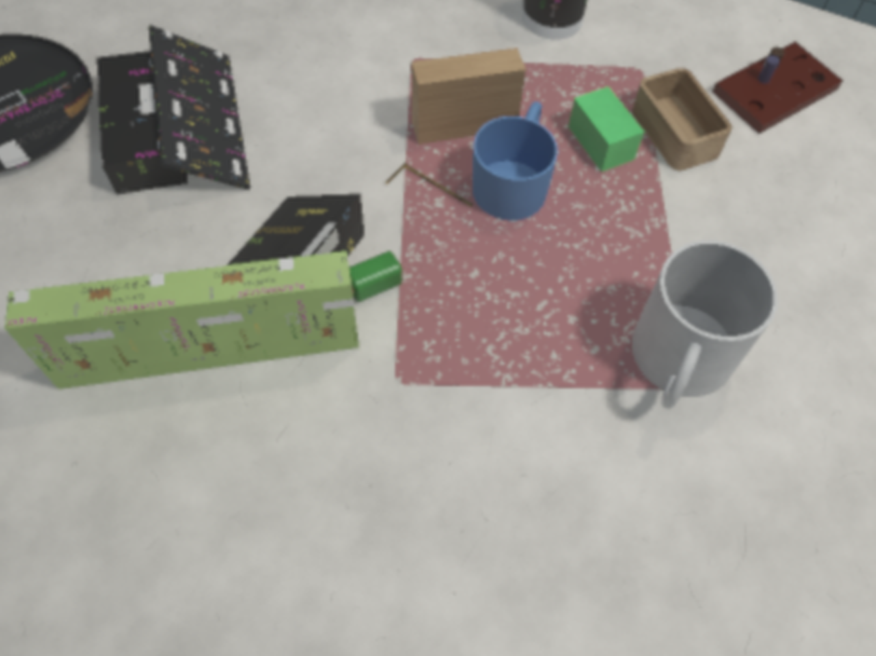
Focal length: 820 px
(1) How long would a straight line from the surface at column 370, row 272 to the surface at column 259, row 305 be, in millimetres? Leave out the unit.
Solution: 111
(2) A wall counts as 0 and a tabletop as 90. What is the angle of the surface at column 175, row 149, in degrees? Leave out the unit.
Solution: 53
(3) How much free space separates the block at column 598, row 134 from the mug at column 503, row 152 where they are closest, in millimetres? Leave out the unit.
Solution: 33
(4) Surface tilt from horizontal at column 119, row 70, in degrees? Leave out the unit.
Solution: 0
